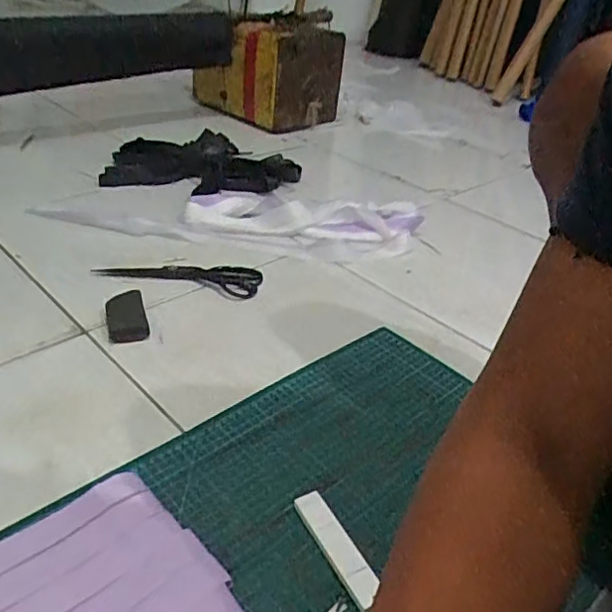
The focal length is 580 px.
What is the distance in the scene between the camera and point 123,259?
0.87 metres

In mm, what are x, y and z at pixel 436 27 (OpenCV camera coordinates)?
(576, -1233, 2570)

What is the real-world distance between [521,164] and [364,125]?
1.715ft

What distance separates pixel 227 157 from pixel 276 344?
573 millimetres

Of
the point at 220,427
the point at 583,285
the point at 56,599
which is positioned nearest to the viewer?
the point at 583,285

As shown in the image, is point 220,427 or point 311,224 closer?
point 220,427

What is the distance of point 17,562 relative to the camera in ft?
1.51

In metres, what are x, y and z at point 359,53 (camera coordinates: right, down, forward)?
(0.228, -1.063, 2.452)

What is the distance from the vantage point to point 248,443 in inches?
23.89

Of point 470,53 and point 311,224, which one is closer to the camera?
point 311,224

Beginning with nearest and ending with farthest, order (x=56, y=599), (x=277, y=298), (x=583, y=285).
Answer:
(x=583, y=285) → (x=56, y=599) → (x=277, y=298)

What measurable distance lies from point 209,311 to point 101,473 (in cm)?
28.7

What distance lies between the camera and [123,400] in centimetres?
64.3

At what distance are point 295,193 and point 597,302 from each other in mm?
910

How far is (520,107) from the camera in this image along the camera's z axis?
1900mm

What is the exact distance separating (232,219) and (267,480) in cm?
55.3

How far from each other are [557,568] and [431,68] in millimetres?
2421

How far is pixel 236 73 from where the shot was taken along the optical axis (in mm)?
1532

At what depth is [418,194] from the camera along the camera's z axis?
1.18m

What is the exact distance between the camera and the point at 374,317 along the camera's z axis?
0.82 m

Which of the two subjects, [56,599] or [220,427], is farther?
[220,427]

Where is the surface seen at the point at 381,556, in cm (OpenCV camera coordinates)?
(6.5, 21.5, 50.0)

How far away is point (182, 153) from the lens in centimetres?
114.3
